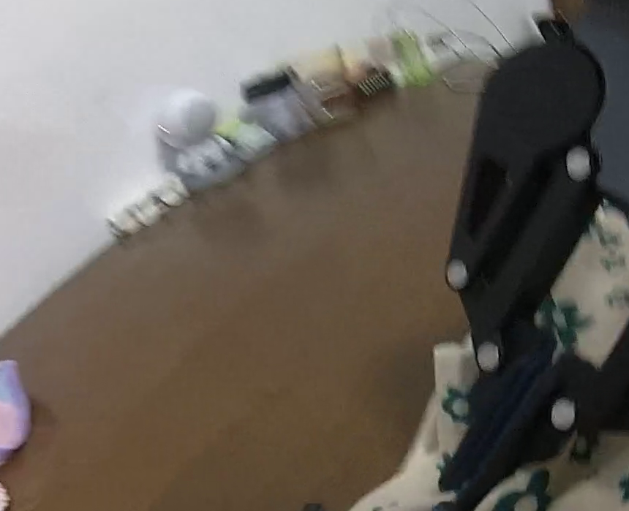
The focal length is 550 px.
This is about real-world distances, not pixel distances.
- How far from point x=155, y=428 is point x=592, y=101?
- 26.7 centimeters
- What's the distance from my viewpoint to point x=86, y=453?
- 29.3 centimeters
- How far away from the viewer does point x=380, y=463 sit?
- 20.8 centimeters
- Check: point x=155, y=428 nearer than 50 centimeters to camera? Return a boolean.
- true
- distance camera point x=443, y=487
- 15.5 centimeters
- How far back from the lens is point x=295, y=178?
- 60.3 centimeters
